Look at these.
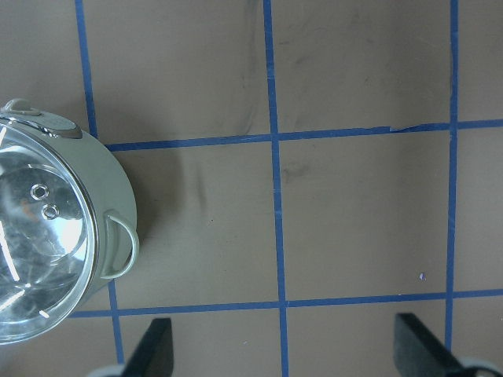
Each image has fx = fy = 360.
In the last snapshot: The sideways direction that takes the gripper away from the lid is right.
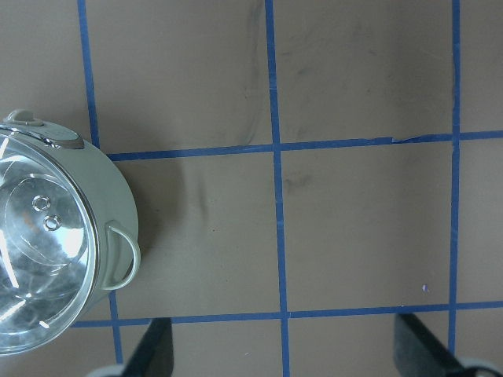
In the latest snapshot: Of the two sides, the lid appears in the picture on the left.
